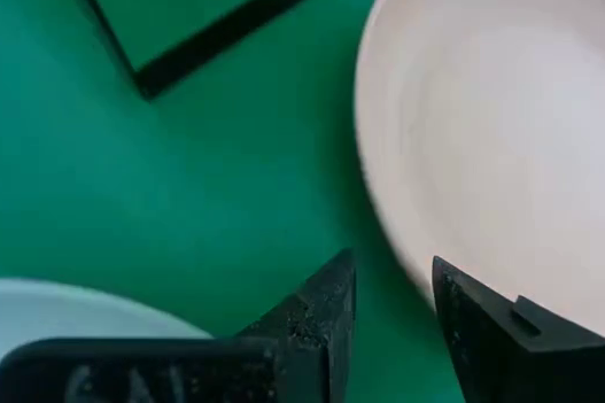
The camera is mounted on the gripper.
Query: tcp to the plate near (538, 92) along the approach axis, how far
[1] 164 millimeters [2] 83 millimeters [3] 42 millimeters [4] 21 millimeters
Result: [2]
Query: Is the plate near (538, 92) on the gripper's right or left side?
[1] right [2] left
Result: [1]
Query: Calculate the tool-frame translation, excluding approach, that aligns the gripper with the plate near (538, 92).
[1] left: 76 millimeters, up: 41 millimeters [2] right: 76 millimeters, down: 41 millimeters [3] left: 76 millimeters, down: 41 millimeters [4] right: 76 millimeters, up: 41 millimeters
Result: [4]
